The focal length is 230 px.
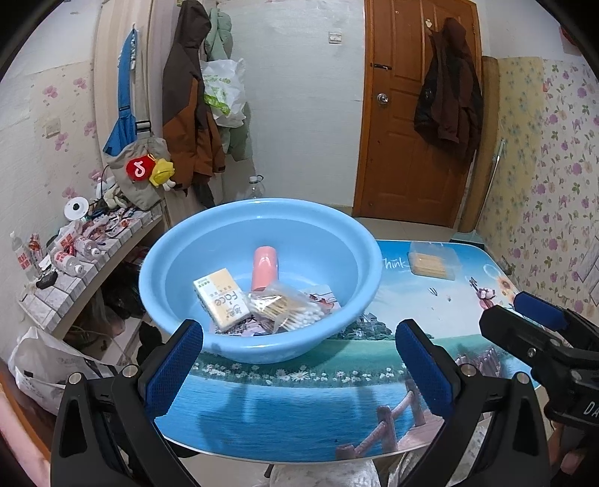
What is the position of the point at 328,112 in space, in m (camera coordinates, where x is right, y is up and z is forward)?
(0.189, 0.914, 1.280)

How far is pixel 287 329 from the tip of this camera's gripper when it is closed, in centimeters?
9.1

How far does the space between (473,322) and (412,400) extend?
0.166m

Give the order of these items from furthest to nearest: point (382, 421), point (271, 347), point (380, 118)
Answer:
1. point (380, 118)
2. point (382, 421)
3. point (271, 347)

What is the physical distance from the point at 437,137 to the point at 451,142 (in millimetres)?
99

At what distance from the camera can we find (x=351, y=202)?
1.654 meters

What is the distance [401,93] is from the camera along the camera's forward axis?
1120 millimetres

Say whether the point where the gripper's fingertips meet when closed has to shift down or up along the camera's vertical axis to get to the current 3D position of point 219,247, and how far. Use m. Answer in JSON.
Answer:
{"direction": "up", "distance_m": 0.045}

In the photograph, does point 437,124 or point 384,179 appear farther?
point 384,179

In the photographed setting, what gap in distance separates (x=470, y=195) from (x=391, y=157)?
69.9cm

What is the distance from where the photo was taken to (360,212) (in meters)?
1.669

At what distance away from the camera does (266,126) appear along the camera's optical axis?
1363 millimetres

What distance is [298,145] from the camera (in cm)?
143.4

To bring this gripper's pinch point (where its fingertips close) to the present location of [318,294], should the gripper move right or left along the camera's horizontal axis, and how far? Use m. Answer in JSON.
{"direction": "right", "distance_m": 0.024}

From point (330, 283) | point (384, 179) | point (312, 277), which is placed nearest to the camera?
point (330, 283)

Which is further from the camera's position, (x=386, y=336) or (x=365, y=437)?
(x=386, y=336)

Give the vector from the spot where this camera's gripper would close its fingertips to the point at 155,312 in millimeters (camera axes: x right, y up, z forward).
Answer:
(-114, -12, 24)

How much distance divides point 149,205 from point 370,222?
1428 millimetres

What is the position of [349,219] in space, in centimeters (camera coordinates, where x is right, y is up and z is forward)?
(6.5, 4.4, 28.7)

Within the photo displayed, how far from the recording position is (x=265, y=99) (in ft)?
4.092

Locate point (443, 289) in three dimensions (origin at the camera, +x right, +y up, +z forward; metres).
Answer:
(0.232, -0.057, 0.315)

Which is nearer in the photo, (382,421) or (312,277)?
(382,421)

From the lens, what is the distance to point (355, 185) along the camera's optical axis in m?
1.572

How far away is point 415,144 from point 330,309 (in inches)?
61.04

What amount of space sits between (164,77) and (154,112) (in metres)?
0.166

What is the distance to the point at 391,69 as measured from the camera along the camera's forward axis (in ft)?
3.374

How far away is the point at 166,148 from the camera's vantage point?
2.560 feet
